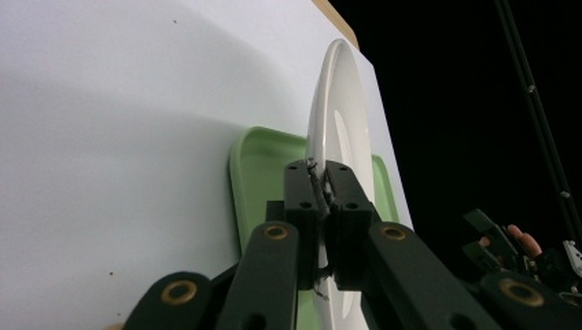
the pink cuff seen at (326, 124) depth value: pink cuff not found
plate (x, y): (343, 124)
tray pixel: (257, 179)
